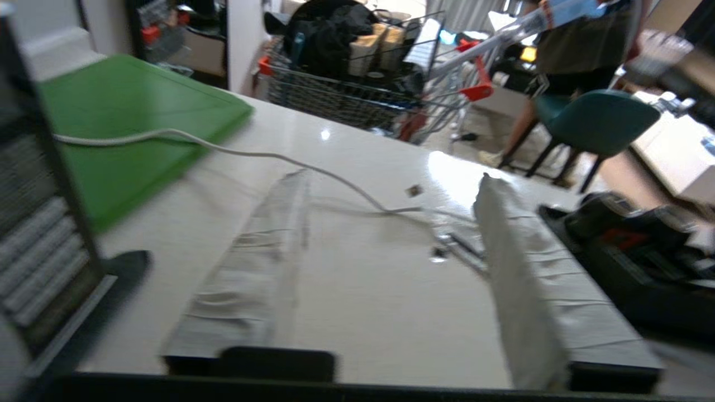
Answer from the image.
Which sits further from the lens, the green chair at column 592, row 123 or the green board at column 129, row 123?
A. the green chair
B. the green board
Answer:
A. the green chair
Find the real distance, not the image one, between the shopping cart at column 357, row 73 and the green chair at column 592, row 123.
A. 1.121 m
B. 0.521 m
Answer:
A. 1.121 m
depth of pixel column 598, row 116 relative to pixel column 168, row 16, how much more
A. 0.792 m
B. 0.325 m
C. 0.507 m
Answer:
B. 0.325 m
